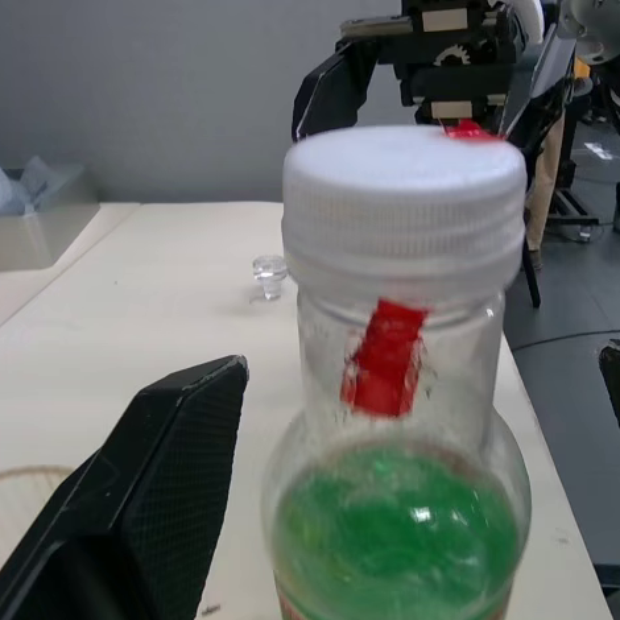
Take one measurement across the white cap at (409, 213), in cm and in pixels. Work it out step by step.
Actual size ≈ 3.2 cm
Opposite edges: (285, 210), (521, 217)
Size in the image = sqrt((521 - 285)^2 + (217 - 210)^2) = 236 px
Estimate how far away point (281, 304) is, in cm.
42.8
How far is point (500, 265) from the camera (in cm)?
7.2
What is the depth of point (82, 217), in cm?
57.7
